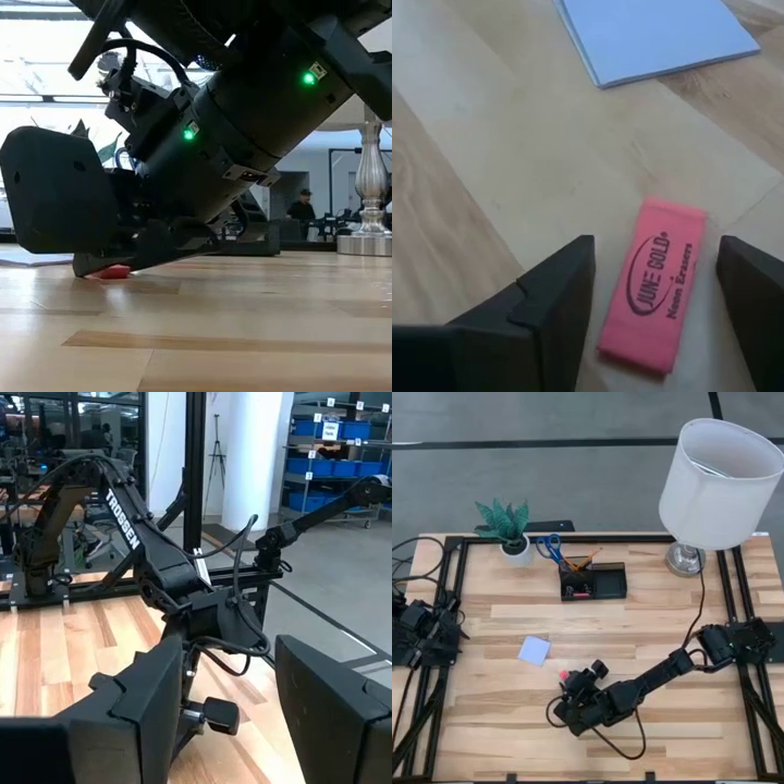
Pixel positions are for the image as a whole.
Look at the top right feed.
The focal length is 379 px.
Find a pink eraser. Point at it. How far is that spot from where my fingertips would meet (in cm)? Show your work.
Where the fingertips would meet: pixel (659, 248), depth ≈ 10.9 cm
Pink eraser: pixel (658, 288), depth ≈ 9.5 cm
Ahead = object depth - fingertip depth = 9.5 - 10.9 = -1.4 cm
Right of the fingertips ≈ -0.1 cm
Down from the fingertips ≈ 0.8 cm
Total distance = √(ahead² + right² + down²) = √((-1.4)² + (-0.1)² + 0.8²) = 1.6 cm
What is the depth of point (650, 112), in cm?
14.0
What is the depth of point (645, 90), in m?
0.15
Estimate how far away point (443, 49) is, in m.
0.16
